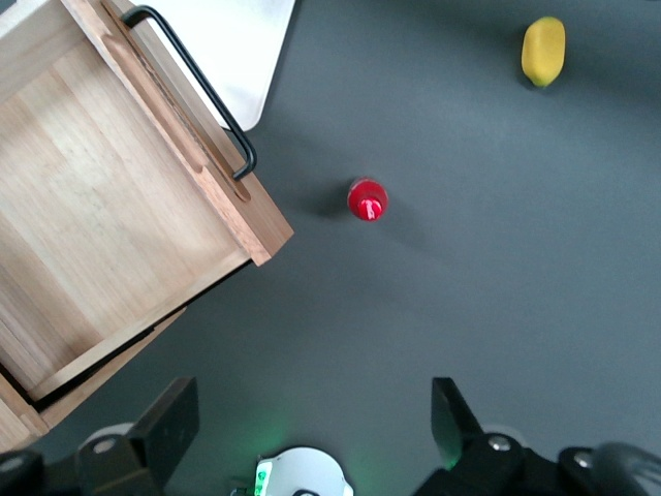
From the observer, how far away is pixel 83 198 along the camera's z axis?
0.428m

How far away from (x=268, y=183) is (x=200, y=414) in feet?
1.486

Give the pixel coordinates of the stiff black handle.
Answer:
(201, 87)

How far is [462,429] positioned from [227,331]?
0.640 m

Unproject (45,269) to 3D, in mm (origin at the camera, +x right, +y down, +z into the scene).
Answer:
(-329, 24, 447)

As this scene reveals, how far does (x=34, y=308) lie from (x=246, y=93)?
398mm

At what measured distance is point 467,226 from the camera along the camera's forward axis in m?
0.635

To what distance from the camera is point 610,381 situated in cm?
68.8

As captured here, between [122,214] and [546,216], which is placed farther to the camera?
[546,216]

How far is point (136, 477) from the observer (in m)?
0.084

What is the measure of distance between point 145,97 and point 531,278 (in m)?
0.604

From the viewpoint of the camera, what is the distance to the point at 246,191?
0.377 meters

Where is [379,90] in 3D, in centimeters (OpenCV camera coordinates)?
(6.5, -23.5, 59.1)

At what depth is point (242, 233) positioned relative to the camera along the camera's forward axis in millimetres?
333

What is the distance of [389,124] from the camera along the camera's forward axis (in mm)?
603

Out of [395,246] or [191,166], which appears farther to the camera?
[395,246]

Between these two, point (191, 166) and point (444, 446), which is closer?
point (444, 446)

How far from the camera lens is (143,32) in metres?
0.363
